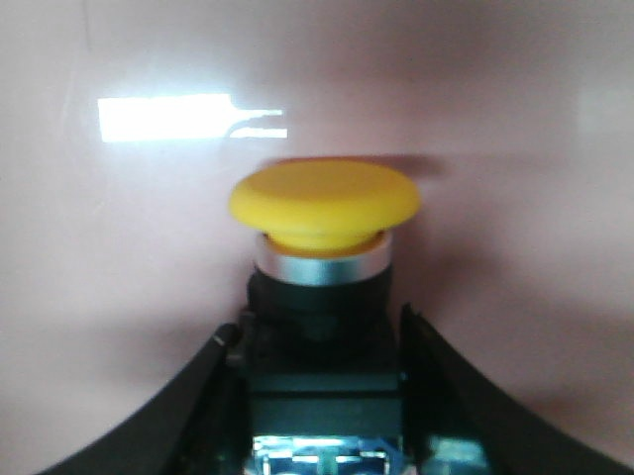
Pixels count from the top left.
How far from the spot at pixel (80, 388) is the spot at pixel (103, 30), in meters? Leave out the unit. Answer: 0.093
Is the spot at pixel (125, 178) more remote from the camera than the spot at pixel (101, 448)? Write 1 for yes and 0 for no. Answer: 1
Please report the distance between the lens and the spot at pixel (103, 30). Give it in meters. Leave out the unit. Answer: 0.111
The spot at pixel (220, 31) and the spot at pixel (497, 68): distance, in meters? Leave out the unit. Answer: 0.064
